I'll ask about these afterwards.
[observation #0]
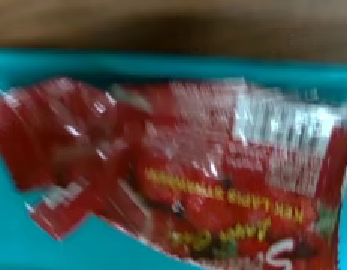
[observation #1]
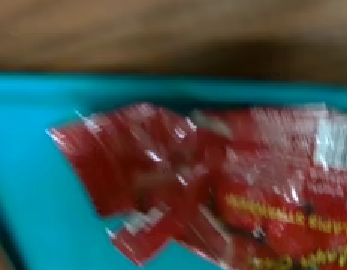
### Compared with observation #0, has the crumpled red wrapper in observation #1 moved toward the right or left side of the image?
Right.

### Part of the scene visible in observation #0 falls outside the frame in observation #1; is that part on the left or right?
Right.

